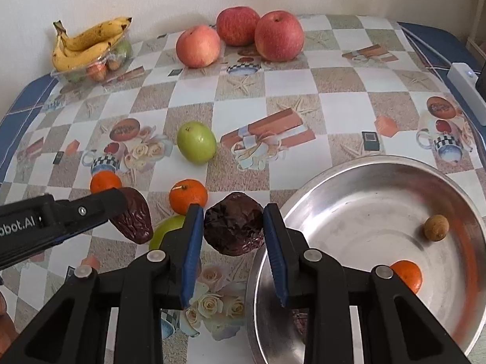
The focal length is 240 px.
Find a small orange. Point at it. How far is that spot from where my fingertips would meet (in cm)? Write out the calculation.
Where the fingertips would meet: pixel (232, 215), depth ~ 12.9 cm
Small orange: pixel (189, 191), depth ~ 21.8 cm
Ahead = object depth - fingertip depth = 21.8 - 12.9 = 8.9 cm
Right of the fingertips ~ -3.9 cm
Down from the fingertips ~ 0.3 cm
Distance = sqrt(ahead**2 + right**2 + down**2) = sqrt(8.9**2 + (-3.9)**2 + 0.3**2) = 9.7 cm
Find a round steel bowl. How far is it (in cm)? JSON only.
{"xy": [364, 211], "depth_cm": 19.8}
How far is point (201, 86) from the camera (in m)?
0.34
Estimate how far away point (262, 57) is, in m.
0.37
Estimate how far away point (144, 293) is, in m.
0.06
